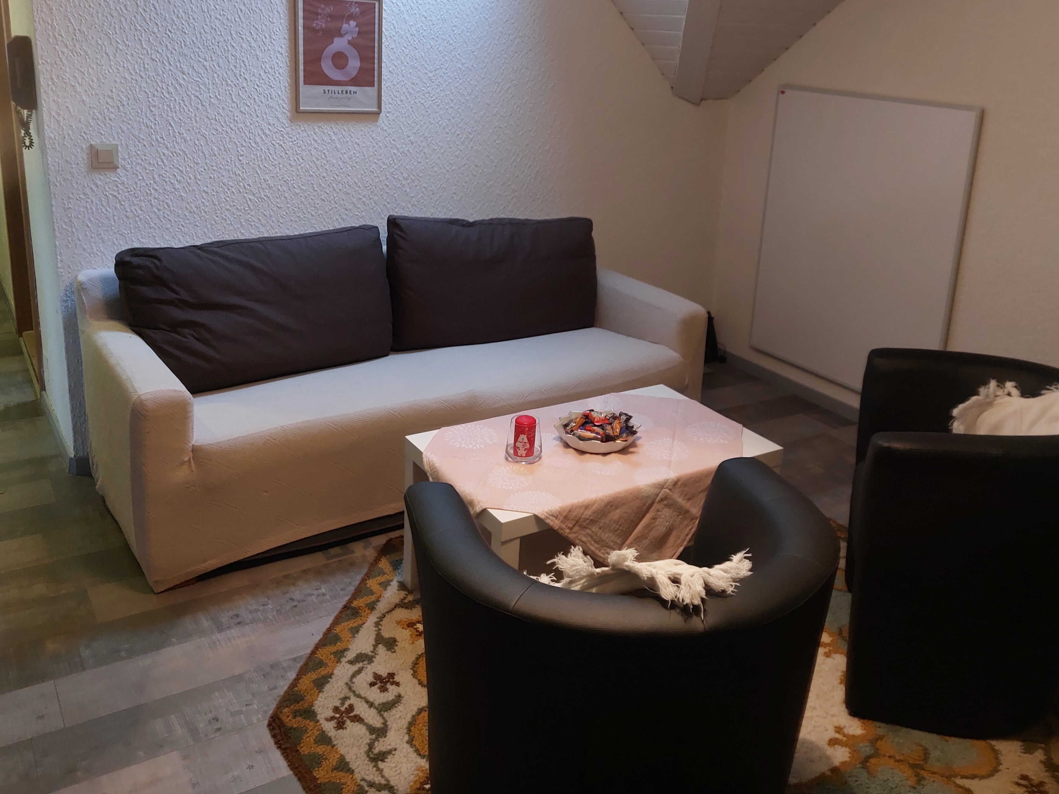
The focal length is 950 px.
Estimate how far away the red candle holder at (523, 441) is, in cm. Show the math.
Edges: (523, 414), (523, 463)
True size ≈ 13.0 cm
Size in the image = 463 - 414 = 49 px
Depth = focal length · true size / size in the image = 950 · 13.0 / 49 = 252.0 cm
